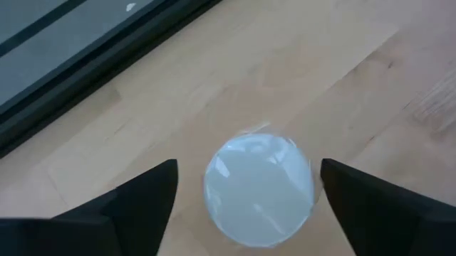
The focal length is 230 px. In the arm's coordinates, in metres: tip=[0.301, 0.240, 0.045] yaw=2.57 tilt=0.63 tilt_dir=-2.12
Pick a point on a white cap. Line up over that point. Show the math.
White cap: pixel (258, 188)
Where the gripper would land: (251, 170)
Offset right in the picture ≈ 0.001 m
Offset up in the picture ≈ -0.009 m
Picture right, in the arm's axes = (cos(yaw), sin(yaw)) = (cos(2.57), sin(2.57)) = (-0.841, 0.541)
Picture up, in the arm's axes = (-sin(yaw), cos(yaw)) = (-0.541, -0.841)
Move = offset right × picture right + offset up × picture up = 0.001 × (-0.841, 0.541) + (-0.009) × (-0.541, -0.841) = (0.004, 0.008) m
New position = tip + move = (0.301, 0.240) + (0.004, 0.008) = (0.305, 0.248) m
Length of the move = √(0.004² + 0.008²) = 0.009 m
Already lined up (within 0.02 m)? 0.009 < 0.02, so yes
